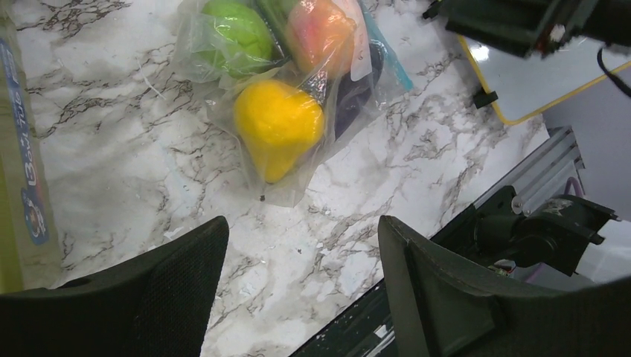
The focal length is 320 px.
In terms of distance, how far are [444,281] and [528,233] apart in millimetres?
379

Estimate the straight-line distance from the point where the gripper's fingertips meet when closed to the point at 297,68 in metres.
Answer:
0.173

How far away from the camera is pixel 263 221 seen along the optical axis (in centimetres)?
33.6

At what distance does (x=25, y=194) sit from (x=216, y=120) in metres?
0.170

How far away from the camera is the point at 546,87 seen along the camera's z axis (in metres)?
0.454

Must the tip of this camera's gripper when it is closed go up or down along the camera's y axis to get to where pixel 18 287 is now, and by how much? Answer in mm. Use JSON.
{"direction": "down", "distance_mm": 22}

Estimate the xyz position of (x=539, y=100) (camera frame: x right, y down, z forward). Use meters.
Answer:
(0.321, -0.118, 0.462)

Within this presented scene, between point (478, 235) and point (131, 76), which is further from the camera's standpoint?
point (478, 235)

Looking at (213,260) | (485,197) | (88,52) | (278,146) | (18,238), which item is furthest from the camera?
(485,197)

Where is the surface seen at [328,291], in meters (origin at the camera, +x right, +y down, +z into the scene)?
(0.011, 0.125, 0.367)

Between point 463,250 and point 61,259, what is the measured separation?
18.19 inches

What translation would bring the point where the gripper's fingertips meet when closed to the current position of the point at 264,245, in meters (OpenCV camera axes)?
(-0.049, 0.047, 0.187)

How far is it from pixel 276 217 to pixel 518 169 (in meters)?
0.432

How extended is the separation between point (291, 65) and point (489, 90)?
0.335 m

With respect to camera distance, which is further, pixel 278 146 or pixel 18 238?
pixel 278 146

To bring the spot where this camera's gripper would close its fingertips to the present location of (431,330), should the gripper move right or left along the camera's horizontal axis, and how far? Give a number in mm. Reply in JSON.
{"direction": "right", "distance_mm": 37}

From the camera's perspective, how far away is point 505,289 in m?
0.066

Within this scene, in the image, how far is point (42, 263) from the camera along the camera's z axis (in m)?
0.181

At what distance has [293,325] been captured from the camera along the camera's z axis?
1.138 feet

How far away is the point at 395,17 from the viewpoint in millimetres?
428

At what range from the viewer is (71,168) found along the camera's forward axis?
0.863 ft

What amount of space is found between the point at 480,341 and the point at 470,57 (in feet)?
1.593

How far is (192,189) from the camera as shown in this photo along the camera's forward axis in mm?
306

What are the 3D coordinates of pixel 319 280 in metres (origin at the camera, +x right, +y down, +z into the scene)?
(0.001, 0.110, 0.363)

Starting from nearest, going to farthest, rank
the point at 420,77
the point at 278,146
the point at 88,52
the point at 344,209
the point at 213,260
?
the point at 213,260 < the point at 278,146 < the point at 88,52 < the point at 344,209 < the point at 420,77

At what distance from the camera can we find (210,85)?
12.44 inches

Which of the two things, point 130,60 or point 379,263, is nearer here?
point 130,60
